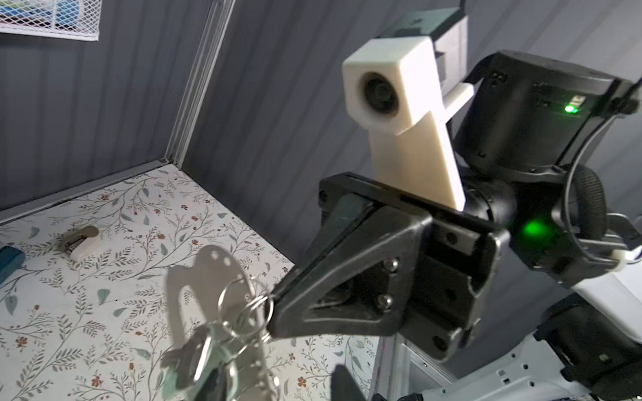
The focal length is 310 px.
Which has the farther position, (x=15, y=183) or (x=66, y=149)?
(x=66, y=149)

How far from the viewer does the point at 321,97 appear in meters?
0.705

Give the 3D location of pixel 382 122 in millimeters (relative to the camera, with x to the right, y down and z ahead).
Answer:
(26, -33, 145)

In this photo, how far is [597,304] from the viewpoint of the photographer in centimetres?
33.0

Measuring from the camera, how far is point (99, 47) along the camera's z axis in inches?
19.32

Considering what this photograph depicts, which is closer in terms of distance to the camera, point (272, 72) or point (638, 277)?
point (638, 277)

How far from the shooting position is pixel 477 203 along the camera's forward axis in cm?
20.5

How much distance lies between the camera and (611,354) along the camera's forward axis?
0.371 m

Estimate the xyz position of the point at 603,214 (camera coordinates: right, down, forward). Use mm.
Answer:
(185, 9, 235)

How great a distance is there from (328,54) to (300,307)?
0.633 meters

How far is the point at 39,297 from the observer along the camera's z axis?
0.411m

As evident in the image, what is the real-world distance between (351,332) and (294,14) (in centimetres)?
67.0

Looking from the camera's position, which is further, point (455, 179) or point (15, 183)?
point (15, 183)

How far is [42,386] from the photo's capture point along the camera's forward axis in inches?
13.62

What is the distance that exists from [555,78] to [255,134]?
26.57 inches

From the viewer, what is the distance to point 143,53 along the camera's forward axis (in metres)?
0.582

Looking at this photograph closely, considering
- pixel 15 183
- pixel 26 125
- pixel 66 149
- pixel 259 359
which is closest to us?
pixel 259 359

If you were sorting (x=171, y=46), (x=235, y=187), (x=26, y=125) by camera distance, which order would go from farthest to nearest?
(x=235, y=187) → (x=171, y=46) → (x=26, y=125)

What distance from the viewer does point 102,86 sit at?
53.9 cm

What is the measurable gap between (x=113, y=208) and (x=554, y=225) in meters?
0.706

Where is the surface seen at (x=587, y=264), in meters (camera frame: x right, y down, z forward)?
(0.176, 0.041, 0.234)

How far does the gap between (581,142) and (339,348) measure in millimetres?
596

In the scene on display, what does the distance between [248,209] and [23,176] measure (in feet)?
1.657
